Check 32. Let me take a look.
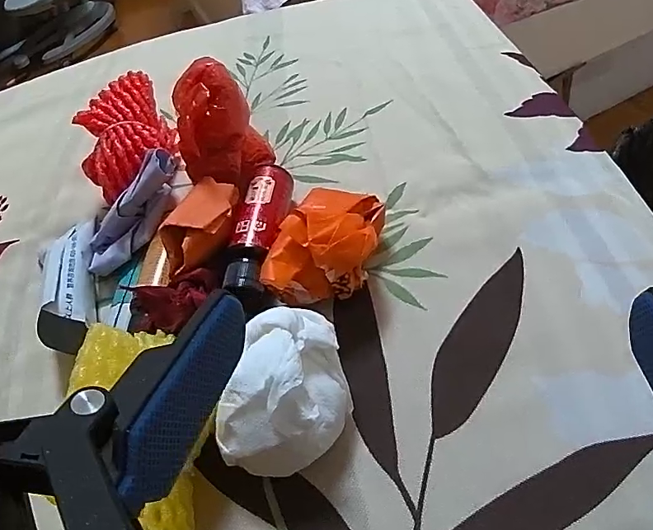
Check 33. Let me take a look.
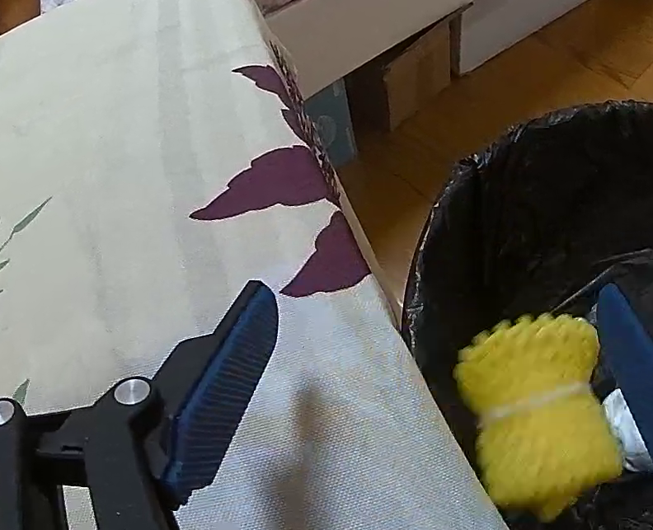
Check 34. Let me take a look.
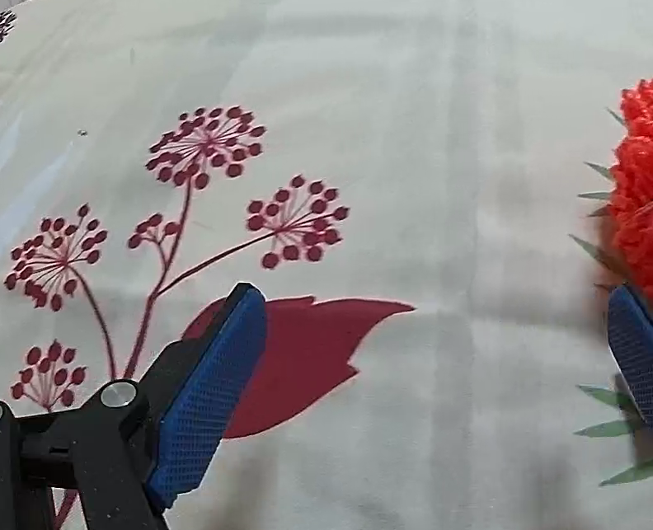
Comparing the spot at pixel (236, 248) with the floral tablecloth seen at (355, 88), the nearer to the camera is the spot at pixel (236, 248).
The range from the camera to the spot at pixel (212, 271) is 191 millimeters.
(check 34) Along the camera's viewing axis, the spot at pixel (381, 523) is 136 millimeters out.
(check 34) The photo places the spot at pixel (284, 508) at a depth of 142 millimeters.
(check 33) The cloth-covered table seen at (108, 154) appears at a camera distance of 199 millimeters.
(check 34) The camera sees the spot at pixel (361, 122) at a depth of 223 millimeters.
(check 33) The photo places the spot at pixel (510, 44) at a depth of 1117 millimeters.
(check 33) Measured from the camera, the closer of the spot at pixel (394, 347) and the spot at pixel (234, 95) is the spot at pixel (394, 347).
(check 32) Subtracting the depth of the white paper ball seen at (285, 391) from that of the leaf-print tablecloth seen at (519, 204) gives 87 millimeters.
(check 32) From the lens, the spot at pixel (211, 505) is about 170 millimeters away.
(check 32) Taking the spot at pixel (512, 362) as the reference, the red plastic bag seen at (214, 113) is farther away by 34 millimeters.
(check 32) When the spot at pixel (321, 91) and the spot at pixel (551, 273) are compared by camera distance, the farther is the spot at pixel (321, 91).
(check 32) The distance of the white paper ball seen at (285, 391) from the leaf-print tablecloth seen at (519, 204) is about 153 millimeters.
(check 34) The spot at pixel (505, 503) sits 132 millimeters from the camera.
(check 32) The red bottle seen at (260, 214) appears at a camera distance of 226 millimeters.
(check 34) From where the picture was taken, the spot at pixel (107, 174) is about 229 millimeters away.
